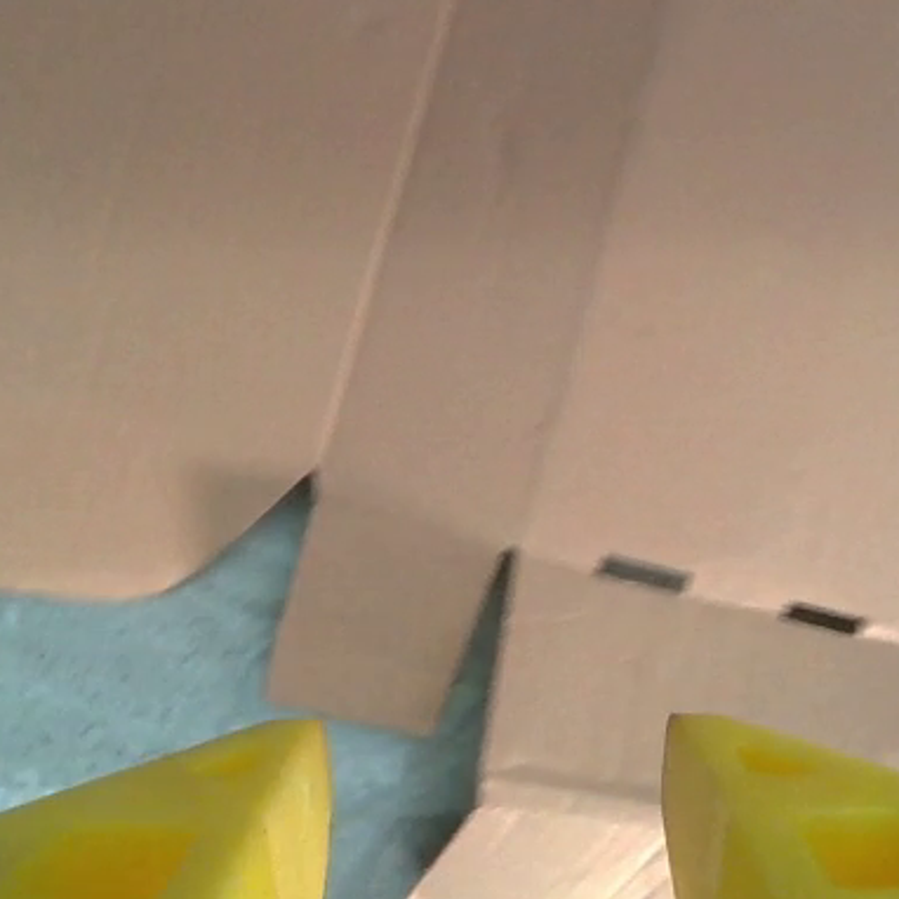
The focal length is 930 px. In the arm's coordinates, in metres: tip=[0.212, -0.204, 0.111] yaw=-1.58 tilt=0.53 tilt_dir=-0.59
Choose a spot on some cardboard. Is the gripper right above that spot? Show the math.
Cardboard: pixel (606, 655)
Spot straight below the gripper: (348, 597)
Error right in the image ≈ 0.047 m
Error up in the image ≈ -0.011 m
Image right, in the arm's axes = (cos(yaw), sin(yaw)) = (cos(-1.58), sin(-1.58)) = (-0.009, -1.000)
Image up, in the arm's axes = (-sin(yaw), cos(yaw)) = (1.000, -0.009)
Move = error right × image right + error up × image up = 0.047 × (-0.009, -1.000) + (-0.011) × (1.000, -0.009) = (-0.011, -0.047) m
New position = tip + move = (0.212, -0.204) + (-0.011, -0.047) = (0.201, -0.251) m
Length of the move = √((-0.011)² + (-0.047)²) = 0.048 m
Lined up (within 0.02 m)? 0.048 ≥ 0.02, so no
